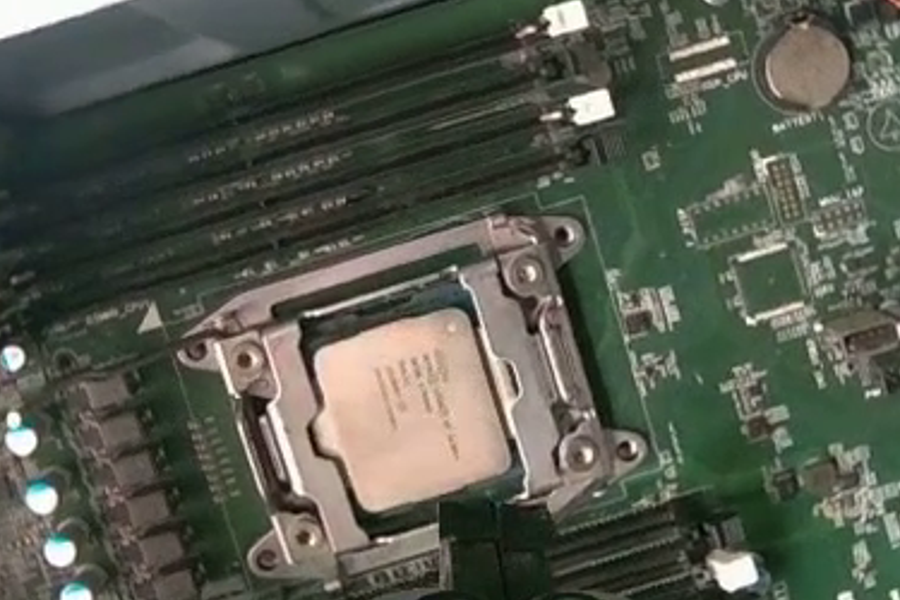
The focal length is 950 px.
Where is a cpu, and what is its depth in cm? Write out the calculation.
Pixel: (418, 406)
Endpoints: (315, 439), (491, 385)
Size in pixels = sqrt((491 - 315)^2 + (439 - 385)^2) = 184 px
True size ≈ 4.5 cm
Depth = focal length * true size / size in pixels = 950 * 4.5 / 184 = 23.2 cm
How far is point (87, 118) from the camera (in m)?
0.234
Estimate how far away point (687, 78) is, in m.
0.235
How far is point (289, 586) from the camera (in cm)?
24.2
